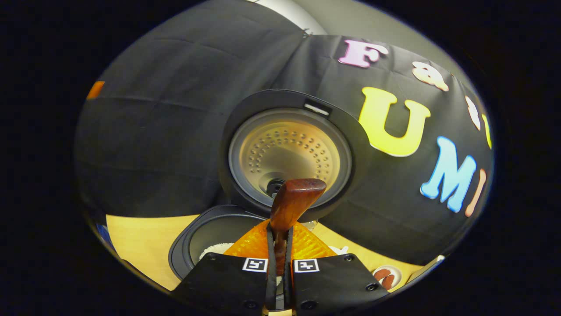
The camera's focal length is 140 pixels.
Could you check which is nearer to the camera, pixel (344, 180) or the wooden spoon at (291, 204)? wooden spoon at (291, 204)
